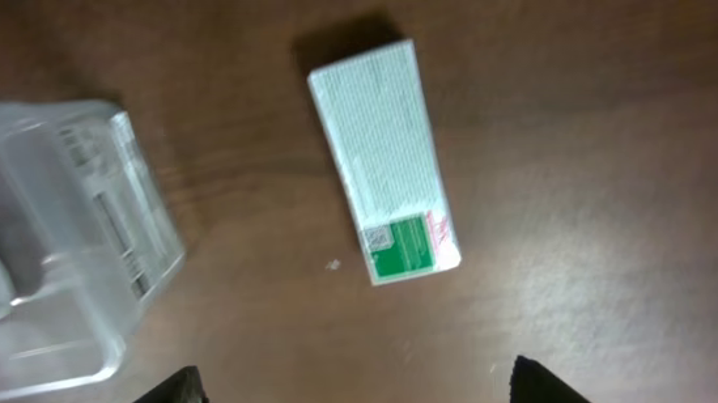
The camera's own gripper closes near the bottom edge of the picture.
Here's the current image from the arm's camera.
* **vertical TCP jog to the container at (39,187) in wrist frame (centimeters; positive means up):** 1.8
